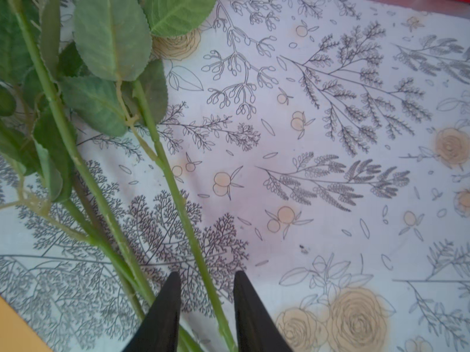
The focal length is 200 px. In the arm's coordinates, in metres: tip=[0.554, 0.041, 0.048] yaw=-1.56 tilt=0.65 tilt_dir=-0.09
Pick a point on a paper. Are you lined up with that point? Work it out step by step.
Paper: at (322, 125)
Going straight down, the gripper lands at: (201, 267)
Error right in the image ≈ 0.088 m
Error up in the image ≈ 0.088 m
Image right, in the arm's axes = (cos(yaw), sin(yaw)) = (cos(-1.56), sin(-1.56)) = (0.011, -1.000)
Image up, in the arm's axes = (-sin(yaw), cos(yaw)) = (1.000, 0.011)
Move = error right × image right + error up × image up = 0.088 × (0.011, -1.000) + 0.088 × (1.000, 0.011) = (0.089, -0.087) m
New position = tip + move = (0.554, 0.041) + (0.089, -0.087) = (0.643, -0.046) m
Length of the move = √(0.089² + (-0.087)²) = 0.124 m
Lined up (within 0.02 m)? 0.124 ≥ 0.02, so no
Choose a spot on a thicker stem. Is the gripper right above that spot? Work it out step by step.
Thicker stem: at (176, 193)
Going straight down, the gripper lands at: (201, 267)
Error right in the image ≈ -0.017 m
Error up in the image ≈ 0.042 m
Image right, in the arm's axes = (cos(yaw), sin(yaw)) = (cos(-1.56), sin(-1.56)) = (0.011, -1.000)
Image up, in the arm's axes = (-sin(yaw), cos(yaw)) = (1.000, 0.011)
Move = error right × image right + error up × image up = -0.017 × (0.011, -1.000) + 0.042 × (1.000, 0.011) = (0.042, 0.017) m
New position = tip + move = (0.554, 0.041) + (0.042, 0.017) = (0.596, 0.058) m
Length of the move = √(0.042² + 0.017²) = 0.045 m
Lined up (within 0.02 m)? 0.045 ≥ 0.02, so no
